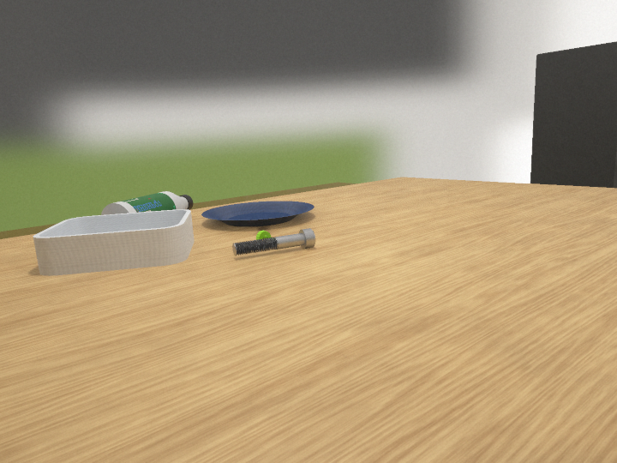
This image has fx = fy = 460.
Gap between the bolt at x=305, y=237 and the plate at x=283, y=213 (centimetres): 12.1 centimetres
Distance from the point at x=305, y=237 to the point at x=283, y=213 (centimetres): 25.5 centimetres
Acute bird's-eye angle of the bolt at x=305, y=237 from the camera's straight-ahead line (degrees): 67 degrees
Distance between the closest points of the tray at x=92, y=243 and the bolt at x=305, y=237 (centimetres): 5.8 centimetres
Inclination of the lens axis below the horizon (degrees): 12 degrees
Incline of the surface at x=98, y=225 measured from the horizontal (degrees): 90 degrees
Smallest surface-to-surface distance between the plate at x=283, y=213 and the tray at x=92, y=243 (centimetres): 5.8 centimetres
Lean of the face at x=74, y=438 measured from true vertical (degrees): 90 degrees
